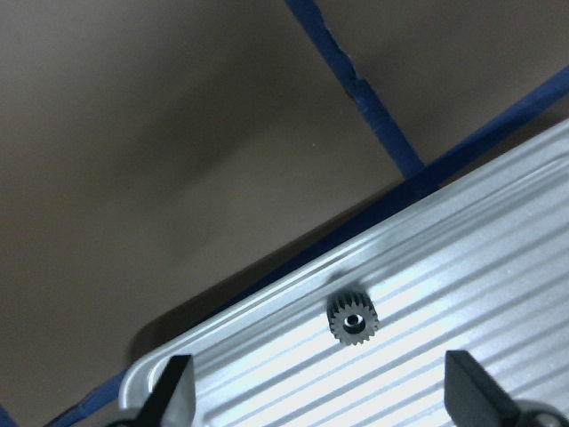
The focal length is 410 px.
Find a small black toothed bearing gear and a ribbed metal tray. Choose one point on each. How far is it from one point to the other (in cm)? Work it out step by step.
Small black toothed bearing gear: at (352, 316), depth ≈ 18.3 cm
Ribbed metal tray: at (465, 270), depth ≈ 18.4 cm
Gap in the image plane ≈ 5.5 cm
Depth gap = 18.4 − 18.3 = 0.1 cm
Total distance = √(gap in the image plane² + depth gap²) = √(5.5² + 0.1²) = 5.5 cm
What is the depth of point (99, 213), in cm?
19.3
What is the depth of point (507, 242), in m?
0.181
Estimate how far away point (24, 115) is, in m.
0.188
